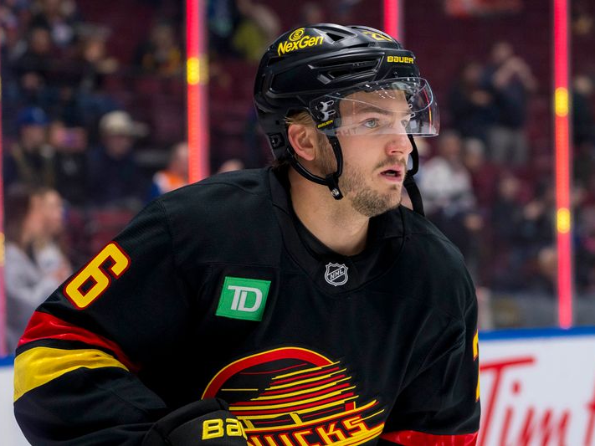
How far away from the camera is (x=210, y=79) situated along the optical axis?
8813mm

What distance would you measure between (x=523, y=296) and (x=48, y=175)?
2.71 metres

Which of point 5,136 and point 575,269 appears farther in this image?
point 575,269

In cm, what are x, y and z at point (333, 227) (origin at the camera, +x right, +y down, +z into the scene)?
(6, 1, 314)

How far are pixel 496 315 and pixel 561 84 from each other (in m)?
1.52

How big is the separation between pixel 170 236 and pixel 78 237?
17.3 ft

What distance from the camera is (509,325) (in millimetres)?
9179

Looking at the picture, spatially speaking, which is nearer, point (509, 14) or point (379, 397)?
point (379, 397)

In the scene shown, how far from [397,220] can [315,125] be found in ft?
0.85

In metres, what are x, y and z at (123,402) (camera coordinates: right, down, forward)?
(-0.26, 0.26, 2.70)

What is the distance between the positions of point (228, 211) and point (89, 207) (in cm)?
528

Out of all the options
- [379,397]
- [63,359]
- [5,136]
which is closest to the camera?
[63,359]

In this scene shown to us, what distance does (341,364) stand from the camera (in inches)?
121

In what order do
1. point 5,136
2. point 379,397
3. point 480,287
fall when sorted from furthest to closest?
point 480,287 > point 5,136 > point 379,397

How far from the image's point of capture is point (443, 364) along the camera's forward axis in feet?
10.9

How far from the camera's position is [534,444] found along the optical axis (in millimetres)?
5378

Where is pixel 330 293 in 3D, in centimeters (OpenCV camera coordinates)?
(5, 12, 304)

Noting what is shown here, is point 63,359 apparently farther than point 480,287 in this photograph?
No

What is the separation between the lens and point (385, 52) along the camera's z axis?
3.08 m

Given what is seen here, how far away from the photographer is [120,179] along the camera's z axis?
846 cm

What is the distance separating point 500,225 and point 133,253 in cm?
702

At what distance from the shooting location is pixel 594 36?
9921mm

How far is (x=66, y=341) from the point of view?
8.94 feet
